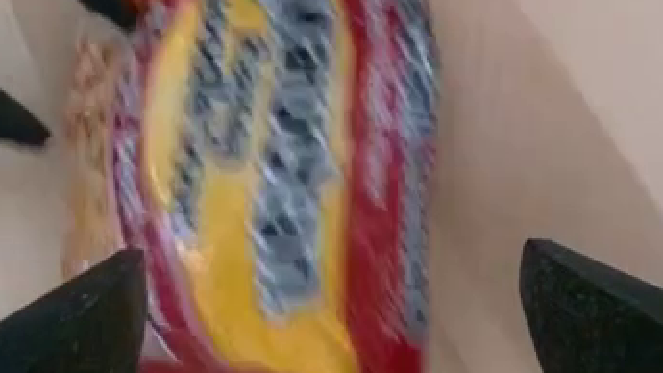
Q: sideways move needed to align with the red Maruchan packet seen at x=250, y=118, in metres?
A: 0.016 to the left
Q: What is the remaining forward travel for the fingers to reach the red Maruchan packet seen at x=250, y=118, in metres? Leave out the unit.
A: 0.037
